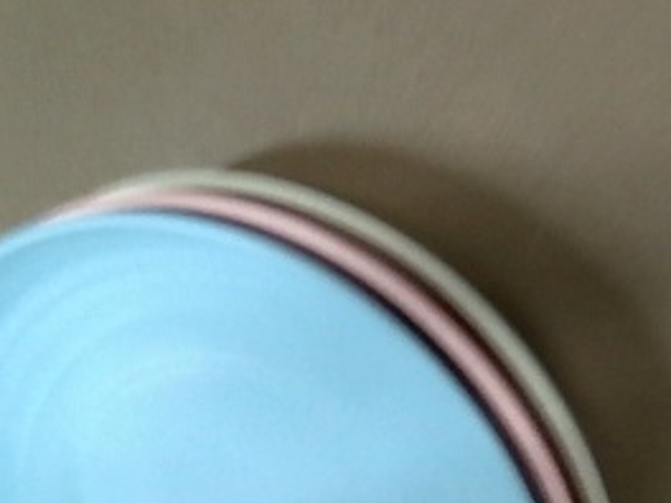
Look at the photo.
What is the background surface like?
A plain brownish-grey surface
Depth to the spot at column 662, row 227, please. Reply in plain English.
From the viewpoint of this photo, the spot at column 662, row 227 is 205 mm away.
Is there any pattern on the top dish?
Yes, it has faint curved, concentric rings.
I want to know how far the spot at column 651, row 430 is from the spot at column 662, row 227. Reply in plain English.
Straight-line distance, the spot at column 651, row 430 to the spot at column 662, row 227: 47 mm.
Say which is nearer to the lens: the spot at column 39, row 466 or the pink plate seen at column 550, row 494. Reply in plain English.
Measured from the camera, the closer of the spot at column 39, row 466 and the pink plate seen at column 550, row 494 is the pink plate seen at column 550, row 494.
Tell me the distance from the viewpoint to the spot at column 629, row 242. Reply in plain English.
The spot at column 629, row 242 sits 209 mm from the camera.
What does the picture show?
A blurry close-up of stacked round plates or shallow dishes, with a light blue one on top and pink and pale cream rims behind it, against a plain brownish-grey surface.
